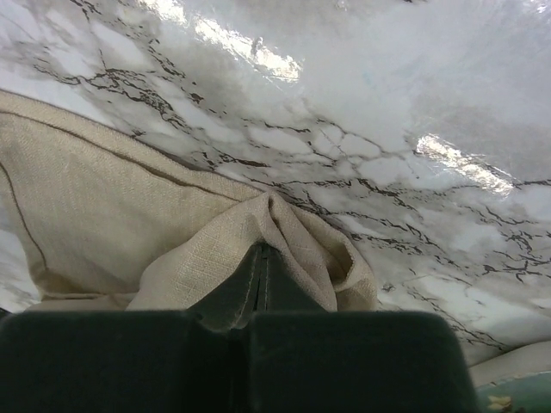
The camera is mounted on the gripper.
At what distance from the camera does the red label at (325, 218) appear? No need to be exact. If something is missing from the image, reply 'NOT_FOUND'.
NOT_FOUND
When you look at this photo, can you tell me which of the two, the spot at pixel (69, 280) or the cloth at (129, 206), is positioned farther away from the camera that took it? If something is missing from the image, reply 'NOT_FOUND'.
The spot at pixel (69, 280).
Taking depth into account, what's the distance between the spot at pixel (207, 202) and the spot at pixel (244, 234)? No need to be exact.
0.02 m.
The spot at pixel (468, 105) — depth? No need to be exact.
0.10 m.
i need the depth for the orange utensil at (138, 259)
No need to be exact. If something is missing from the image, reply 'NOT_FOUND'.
NOT_FOUND
